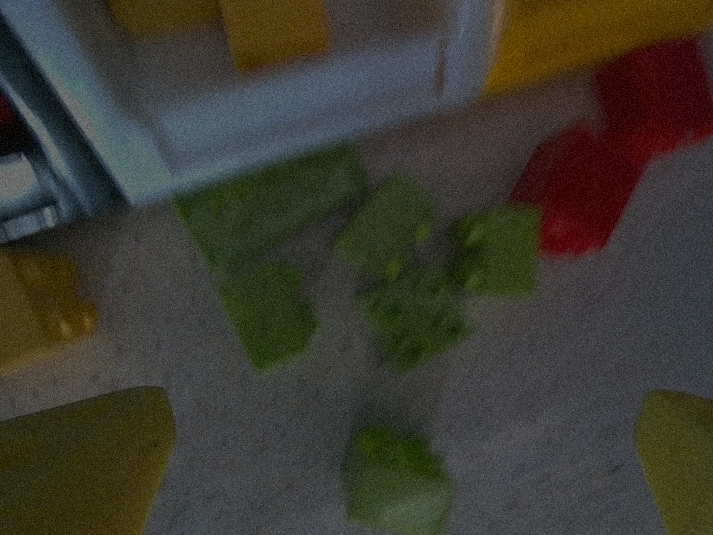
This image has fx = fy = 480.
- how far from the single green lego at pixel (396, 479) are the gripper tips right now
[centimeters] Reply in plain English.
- Distance from the fingertips to the single green lego at pixel (396, 479): 7.5 cm.
